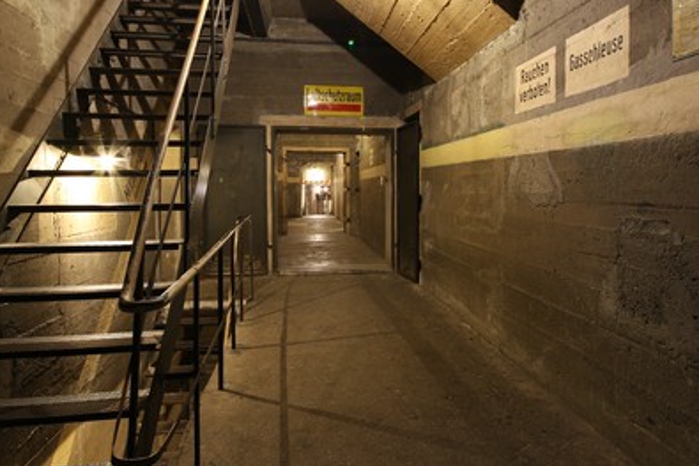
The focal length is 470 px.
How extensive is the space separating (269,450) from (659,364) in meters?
2.11

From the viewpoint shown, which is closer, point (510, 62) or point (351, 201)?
point (510, 62)

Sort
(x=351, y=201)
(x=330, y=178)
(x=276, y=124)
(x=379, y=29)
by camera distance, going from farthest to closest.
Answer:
(x=330, y=178) → (x=351, y=201) → (x=276, y=124) → (x=379, y=29)

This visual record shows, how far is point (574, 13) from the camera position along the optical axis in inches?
114

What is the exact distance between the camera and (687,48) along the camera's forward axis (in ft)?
6.74

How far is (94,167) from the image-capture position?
13.8ft

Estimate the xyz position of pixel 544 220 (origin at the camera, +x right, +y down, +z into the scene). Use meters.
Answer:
(1.41, -0.10, 3.31)

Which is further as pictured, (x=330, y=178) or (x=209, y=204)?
(x=330, y=178)

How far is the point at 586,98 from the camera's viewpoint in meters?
2.80

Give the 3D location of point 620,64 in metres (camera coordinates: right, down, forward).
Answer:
(1.52, -0.95, 2.50)

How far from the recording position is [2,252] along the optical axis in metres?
3.07

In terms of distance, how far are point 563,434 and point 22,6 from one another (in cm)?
450

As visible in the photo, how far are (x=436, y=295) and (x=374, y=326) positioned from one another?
1323 mm

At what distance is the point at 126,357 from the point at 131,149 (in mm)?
2291

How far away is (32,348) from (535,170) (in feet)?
10.9

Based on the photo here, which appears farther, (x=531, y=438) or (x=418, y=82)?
(x=418, y=82)

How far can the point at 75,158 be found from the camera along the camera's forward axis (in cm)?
397

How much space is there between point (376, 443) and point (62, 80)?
362 centimetres

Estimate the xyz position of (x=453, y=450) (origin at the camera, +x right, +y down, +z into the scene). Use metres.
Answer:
(0.60, 1.20, 2.70)

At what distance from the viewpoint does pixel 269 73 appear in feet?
23.6

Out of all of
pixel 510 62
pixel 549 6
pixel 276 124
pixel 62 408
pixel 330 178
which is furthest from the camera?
pixel 330 178

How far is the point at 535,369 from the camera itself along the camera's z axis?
3542 millimetres

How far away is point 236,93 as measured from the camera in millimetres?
7220
